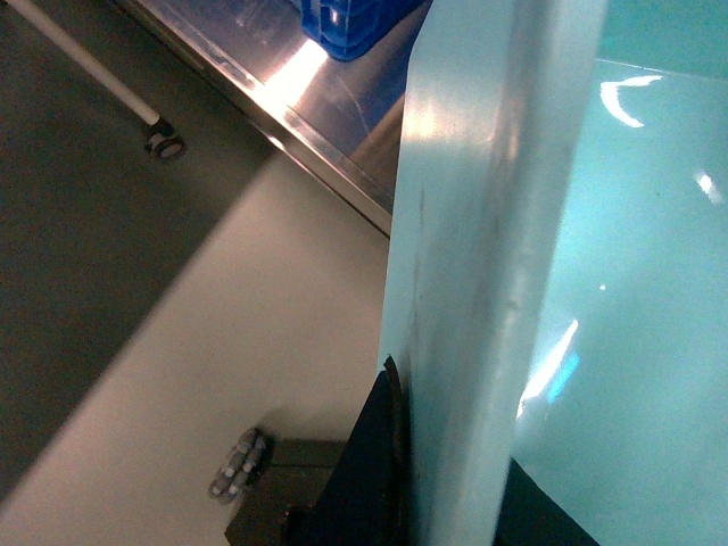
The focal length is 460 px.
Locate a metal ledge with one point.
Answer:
(284, 124)

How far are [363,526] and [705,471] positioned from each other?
0.157 meters

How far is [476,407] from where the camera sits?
54mm

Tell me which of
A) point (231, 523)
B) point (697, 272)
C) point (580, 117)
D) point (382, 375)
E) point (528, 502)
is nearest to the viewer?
point (580, 117)

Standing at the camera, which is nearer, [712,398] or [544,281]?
[544,281]

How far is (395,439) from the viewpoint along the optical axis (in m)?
0.081

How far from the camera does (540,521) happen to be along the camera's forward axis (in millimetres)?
64

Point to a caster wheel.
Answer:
(166, 141)

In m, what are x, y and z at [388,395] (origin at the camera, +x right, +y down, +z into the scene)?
(0.003, 0.021, 0.085)

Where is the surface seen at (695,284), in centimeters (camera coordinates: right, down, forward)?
(11.0, 0.0, 15.7)

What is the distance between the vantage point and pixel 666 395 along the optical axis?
0.160 meters

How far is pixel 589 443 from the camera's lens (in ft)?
0.520

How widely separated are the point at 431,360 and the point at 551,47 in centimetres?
4.7

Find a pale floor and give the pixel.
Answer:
(171, 374)

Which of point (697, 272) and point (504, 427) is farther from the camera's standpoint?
point (697, 272)

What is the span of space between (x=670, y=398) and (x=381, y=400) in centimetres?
12.9

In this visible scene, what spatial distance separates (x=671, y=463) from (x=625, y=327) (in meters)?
0.051

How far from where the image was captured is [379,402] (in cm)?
8.3

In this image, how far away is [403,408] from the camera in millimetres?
83

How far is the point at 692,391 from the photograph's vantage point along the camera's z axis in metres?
0.160
